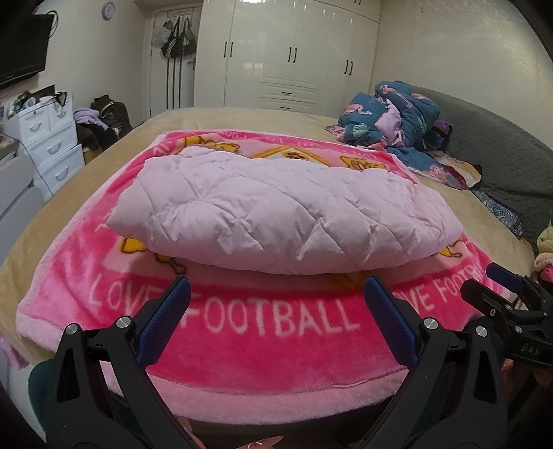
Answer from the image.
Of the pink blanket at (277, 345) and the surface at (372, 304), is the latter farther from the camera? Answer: Nope
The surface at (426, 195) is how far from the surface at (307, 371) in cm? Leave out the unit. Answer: 37.3
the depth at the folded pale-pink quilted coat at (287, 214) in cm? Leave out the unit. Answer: 25.0
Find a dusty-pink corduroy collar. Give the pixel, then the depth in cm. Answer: Not visible
